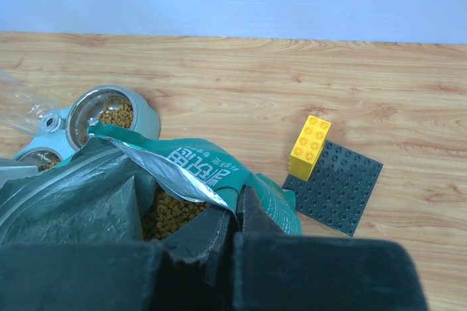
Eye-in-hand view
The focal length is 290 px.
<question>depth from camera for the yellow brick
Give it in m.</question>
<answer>0.377</answer>
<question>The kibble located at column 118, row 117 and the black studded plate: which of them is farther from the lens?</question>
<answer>kibble</answer>
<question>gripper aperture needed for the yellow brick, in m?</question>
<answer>0.035</answer>
